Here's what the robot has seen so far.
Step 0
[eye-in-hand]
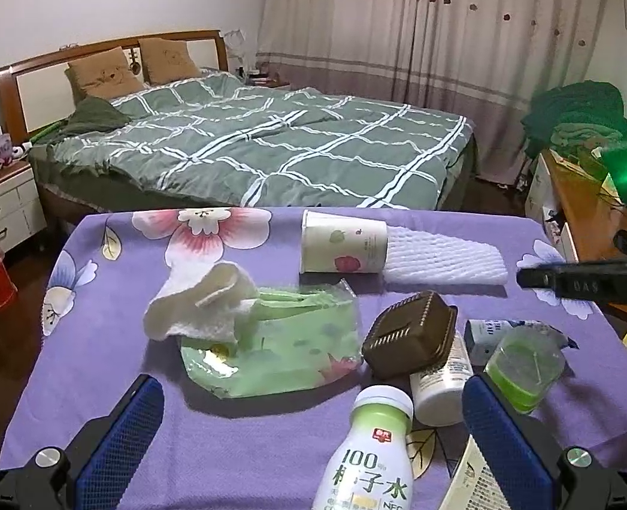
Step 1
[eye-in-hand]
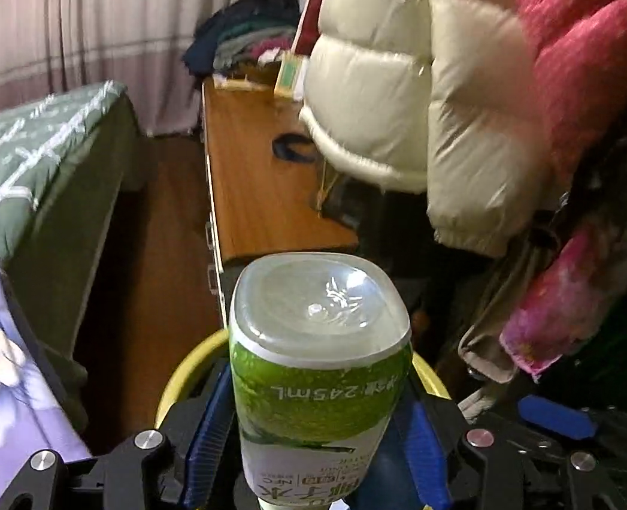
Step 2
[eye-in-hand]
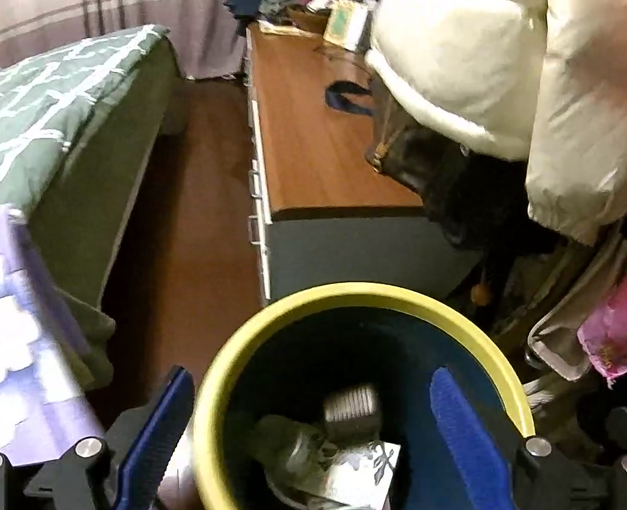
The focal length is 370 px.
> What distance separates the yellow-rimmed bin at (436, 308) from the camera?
28.2cm
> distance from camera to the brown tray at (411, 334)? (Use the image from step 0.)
23.8cm
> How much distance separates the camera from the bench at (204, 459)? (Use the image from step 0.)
20.5cm
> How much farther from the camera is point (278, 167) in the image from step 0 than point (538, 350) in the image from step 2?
76.2cm
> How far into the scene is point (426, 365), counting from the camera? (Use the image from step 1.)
30.4cm
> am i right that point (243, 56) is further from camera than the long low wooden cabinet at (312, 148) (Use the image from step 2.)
yep
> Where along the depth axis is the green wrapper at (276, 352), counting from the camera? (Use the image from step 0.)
25.9cm
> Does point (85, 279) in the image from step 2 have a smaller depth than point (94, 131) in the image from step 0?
yep
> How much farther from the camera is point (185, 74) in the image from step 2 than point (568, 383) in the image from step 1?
210.3cm
